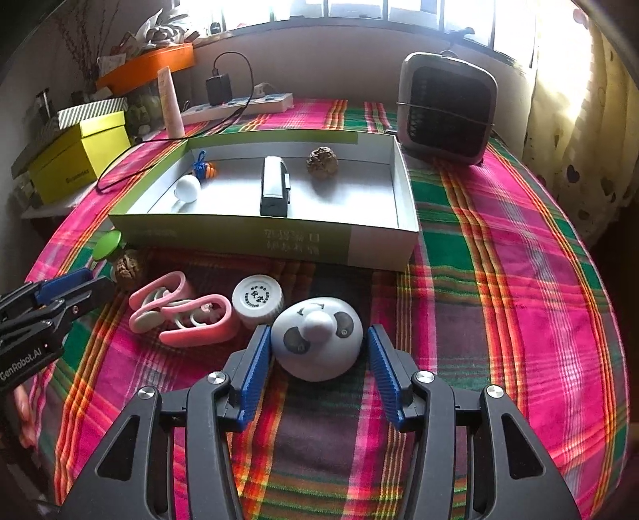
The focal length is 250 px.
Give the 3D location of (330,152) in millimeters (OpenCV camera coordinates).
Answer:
(11, -102, 199)

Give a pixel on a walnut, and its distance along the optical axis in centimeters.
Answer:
(321, 159), 20.0 centimeters

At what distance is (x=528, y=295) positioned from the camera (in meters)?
0.134

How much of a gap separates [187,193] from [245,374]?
7.13 inches

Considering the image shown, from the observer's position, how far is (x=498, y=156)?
0.298m

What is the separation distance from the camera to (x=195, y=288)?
148 millimetres

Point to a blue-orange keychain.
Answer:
(204, 168)

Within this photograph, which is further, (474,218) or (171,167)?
(171,167)

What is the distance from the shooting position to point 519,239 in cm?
16.9

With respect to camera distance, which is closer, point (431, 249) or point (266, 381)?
point (266, 381)

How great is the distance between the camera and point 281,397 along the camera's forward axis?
0.107 metres

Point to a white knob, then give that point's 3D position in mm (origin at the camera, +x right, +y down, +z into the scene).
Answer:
(187, 188), at (-117, -72, 192)

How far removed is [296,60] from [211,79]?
0.222 m

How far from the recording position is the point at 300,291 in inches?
5.69

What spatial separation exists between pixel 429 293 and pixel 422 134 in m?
0.201

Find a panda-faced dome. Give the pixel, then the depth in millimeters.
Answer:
(315, 360), 104 millimeters

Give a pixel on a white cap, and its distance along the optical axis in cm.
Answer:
(257, 297), 12.1 cm

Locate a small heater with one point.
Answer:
(447, 108)

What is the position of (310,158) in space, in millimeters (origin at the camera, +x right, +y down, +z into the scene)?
(-6, -99, 206)

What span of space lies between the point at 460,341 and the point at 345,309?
7.2 centimetres

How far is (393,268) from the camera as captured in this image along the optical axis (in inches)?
5.83

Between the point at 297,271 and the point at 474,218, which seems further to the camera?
the point at 474,218

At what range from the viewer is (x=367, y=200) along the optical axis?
19.7 cm
